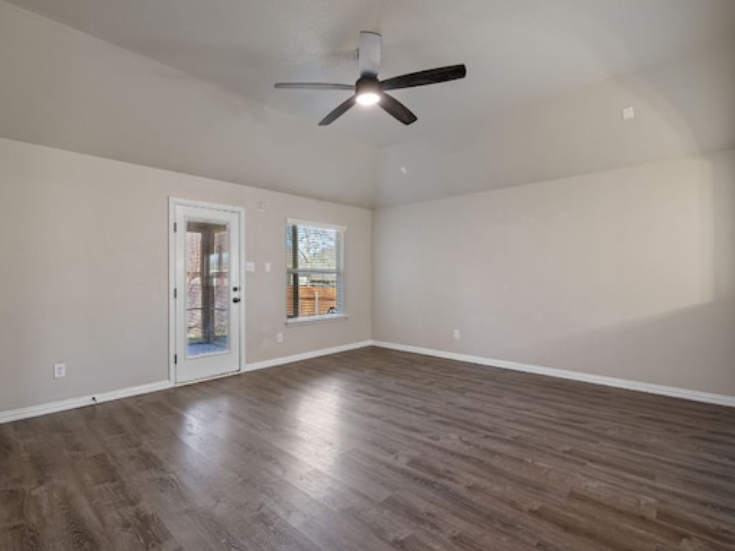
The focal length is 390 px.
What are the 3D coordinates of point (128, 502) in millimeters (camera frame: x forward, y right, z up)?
(2069, -1358, -1285)

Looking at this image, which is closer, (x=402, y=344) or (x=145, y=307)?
(x=145, y=307)

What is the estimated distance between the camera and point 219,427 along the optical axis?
3.18 meters

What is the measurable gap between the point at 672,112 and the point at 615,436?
3.03m

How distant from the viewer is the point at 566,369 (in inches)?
199

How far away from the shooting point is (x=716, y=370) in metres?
4.19

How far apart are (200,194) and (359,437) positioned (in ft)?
11.0

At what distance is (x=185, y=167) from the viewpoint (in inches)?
170

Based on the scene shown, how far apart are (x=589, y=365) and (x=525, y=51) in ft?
11.7

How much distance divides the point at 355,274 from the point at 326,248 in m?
0.73

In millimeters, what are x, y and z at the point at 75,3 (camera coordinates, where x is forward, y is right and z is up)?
(2418, -1962, 1827)

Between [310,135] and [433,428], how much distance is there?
11.8 feet

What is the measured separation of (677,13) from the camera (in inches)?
114

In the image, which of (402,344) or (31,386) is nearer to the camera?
(31,386)

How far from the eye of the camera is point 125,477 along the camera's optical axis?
2.32 metres

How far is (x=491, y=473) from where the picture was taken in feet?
8.49

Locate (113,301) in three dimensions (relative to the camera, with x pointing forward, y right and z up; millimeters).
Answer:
(3824, -2674, -274)

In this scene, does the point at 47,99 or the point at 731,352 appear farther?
the point at 731,352

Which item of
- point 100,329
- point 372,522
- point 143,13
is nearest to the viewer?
point 372,522

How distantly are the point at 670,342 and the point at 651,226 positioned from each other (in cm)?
125

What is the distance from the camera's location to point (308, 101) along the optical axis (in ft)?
13.2

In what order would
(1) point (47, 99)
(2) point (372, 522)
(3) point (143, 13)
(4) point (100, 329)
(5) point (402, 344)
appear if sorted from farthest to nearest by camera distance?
1. (5) point (402, 344)
2. (4) point (100, 329)
3. (1) point (47, 99)
4. (3) point (143, 13)
5. (2) point (372, 522)

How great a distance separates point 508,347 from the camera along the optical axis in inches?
217
